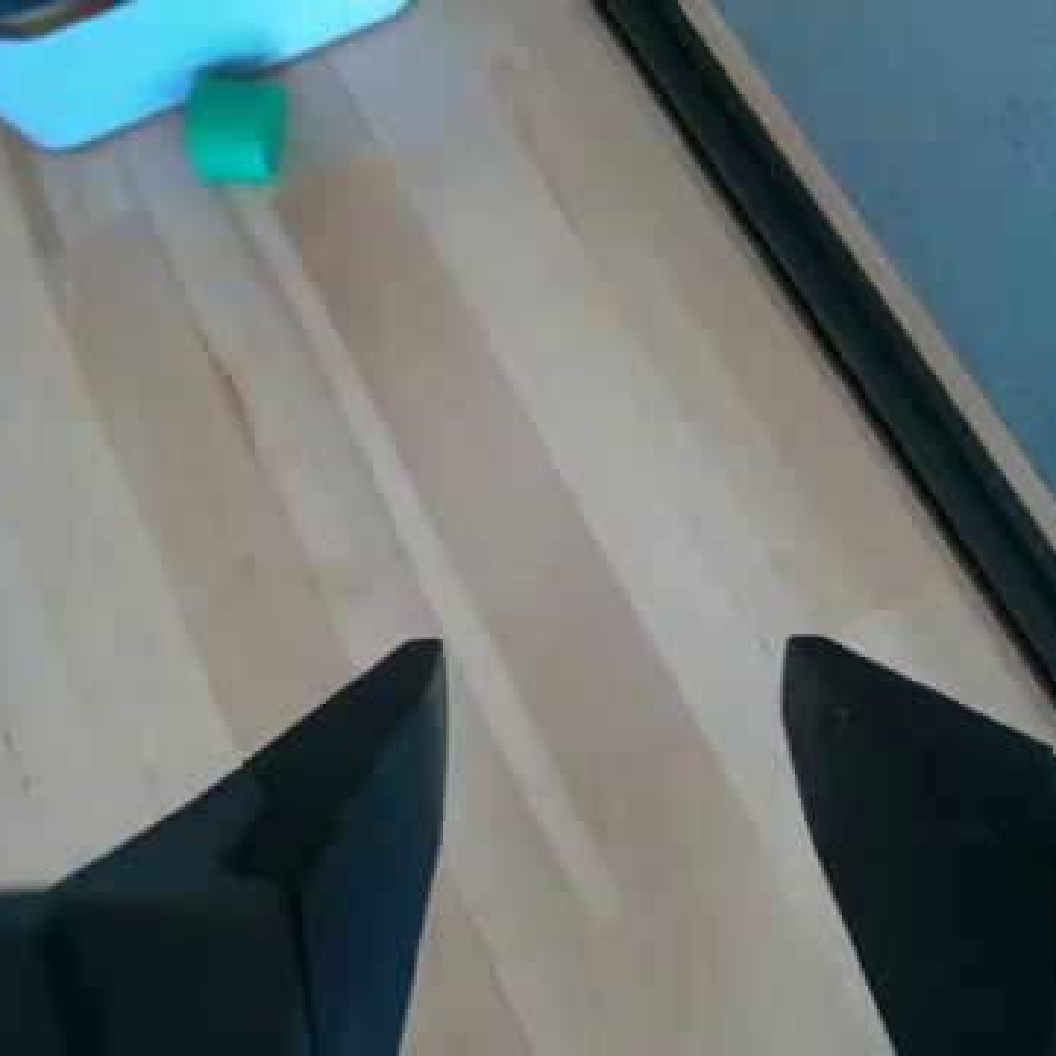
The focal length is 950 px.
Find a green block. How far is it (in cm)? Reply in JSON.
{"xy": [233, 112], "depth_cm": 36.1}
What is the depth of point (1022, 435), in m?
1.09
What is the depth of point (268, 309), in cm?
36.0
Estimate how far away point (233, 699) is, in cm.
33.0
